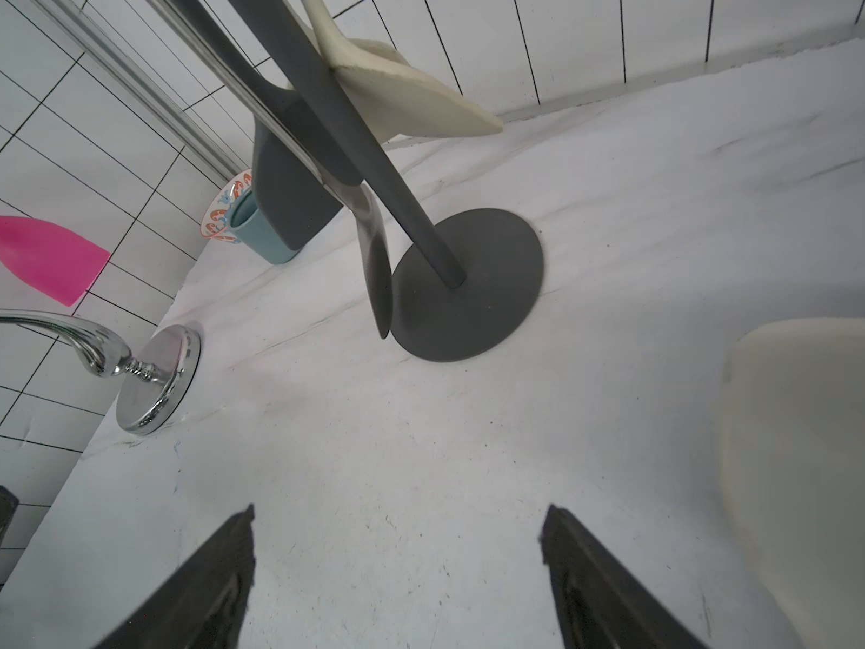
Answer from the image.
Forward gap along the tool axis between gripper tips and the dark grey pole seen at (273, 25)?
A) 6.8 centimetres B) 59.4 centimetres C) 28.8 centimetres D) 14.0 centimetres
D)
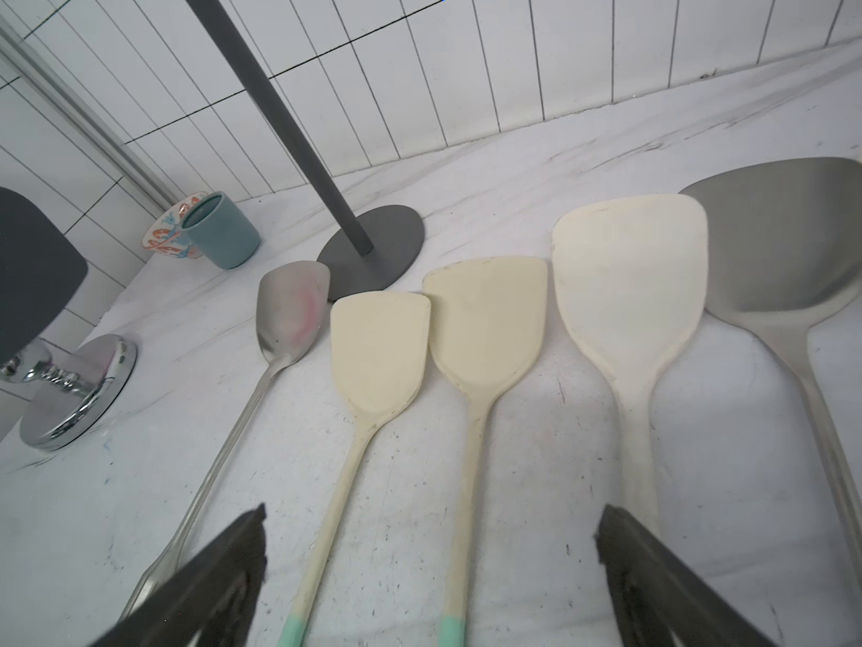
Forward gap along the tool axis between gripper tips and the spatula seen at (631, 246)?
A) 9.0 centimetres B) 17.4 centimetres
B)
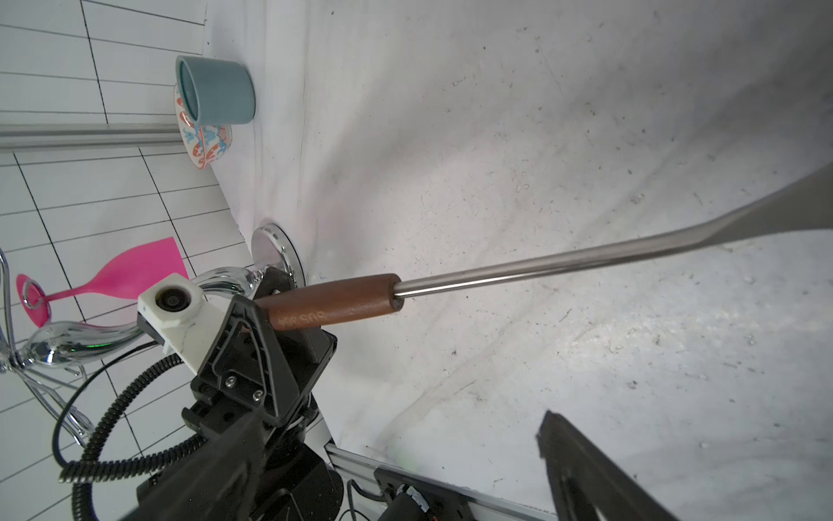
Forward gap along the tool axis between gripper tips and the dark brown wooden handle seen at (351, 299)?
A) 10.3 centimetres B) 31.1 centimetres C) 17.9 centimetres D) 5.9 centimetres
D)
